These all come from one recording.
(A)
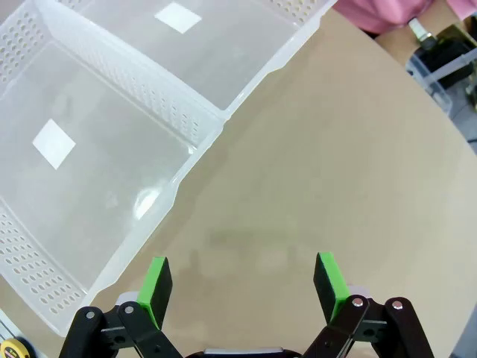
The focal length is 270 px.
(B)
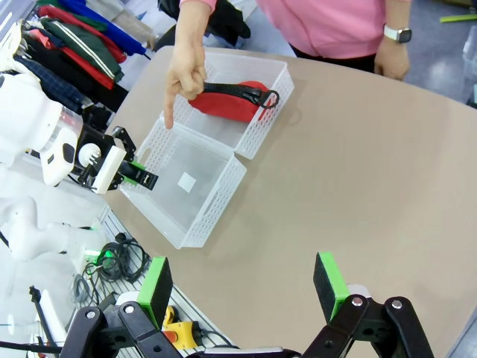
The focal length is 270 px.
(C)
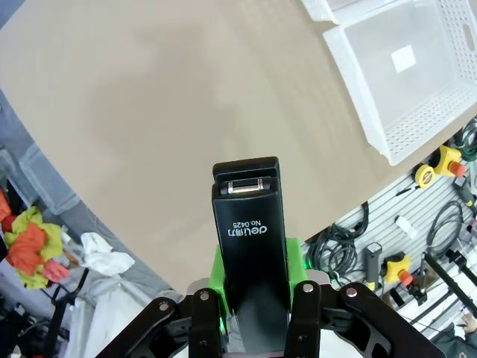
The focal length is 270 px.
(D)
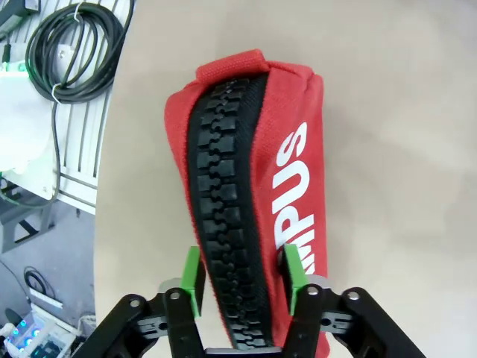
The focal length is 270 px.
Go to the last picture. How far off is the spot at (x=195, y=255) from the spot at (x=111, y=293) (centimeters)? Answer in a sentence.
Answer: As the crow flies, the spot at (x=111, y=293) to the spot at (x=195, y=255) is 17.6 centimetres.
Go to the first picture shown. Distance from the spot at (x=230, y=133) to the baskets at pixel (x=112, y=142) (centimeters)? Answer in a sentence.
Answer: The distance of the baskets at pixel (x=112, y=142) from the spot at (x=230, y=133) is about 12.1 centimetres.
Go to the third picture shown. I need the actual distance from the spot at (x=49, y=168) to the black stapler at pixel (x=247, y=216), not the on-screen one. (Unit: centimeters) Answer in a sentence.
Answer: The estimated distance from the black stapler at pixel (x=247, y=216) to the spot at (x=49, y=168) is 148.8 centimetres.
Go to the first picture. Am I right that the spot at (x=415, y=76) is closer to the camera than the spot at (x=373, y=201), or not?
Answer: no
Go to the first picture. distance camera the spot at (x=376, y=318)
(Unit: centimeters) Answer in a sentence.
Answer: The spot at (x=376, y=318) appears at a camera distance of 8.5 centimetres.
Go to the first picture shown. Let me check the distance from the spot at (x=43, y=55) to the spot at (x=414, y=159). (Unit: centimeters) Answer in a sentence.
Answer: The distance from the spot at (x=43, y=55) to the spot at (x=414, y=159) is 50.1 centimetres.
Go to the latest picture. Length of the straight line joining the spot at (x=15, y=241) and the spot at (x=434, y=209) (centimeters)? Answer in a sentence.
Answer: Between the spot at (x=15, y=241) and the spot at (x=434, y=209), the distance is 150.6 centimetres.
